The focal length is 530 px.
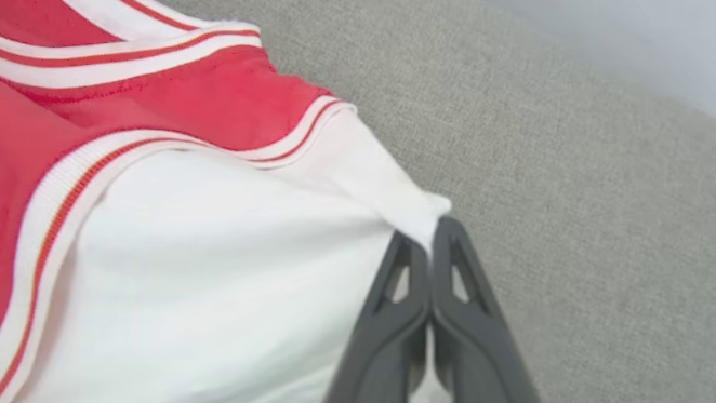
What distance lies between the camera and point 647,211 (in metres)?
0.299

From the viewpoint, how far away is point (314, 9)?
31.8cm

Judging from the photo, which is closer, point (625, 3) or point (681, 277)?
point (681, 277)

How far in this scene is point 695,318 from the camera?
28.0cm

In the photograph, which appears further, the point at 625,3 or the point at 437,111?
the point at 625,3

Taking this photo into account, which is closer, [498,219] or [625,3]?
[498,219]

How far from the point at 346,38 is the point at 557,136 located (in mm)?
139

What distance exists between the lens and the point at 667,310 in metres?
0.279

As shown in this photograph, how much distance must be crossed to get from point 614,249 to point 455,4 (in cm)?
18.7

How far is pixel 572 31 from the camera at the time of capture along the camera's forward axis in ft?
1.689

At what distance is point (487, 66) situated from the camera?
323 mm

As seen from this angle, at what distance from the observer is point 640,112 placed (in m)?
0.330

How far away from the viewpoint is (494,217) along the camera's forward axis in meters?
0.282

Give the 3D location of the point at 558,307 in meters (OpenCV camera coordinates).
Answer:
(0.107, 0.057, 0.270)

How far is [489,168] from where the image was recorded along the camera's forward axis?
0.292 meters

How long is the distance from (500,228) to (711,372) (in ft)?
0.477

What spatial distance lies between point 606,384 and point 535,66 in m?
0.198

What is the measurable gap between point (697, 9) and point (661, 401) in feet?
1.166

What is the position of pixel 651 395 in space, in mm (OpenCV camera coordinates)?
(156, 104, 262)

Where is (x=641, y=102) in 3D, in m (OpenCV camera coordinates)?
(0.192, -0.068, 0.335)

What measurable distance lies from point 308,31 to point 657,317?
0.842ft
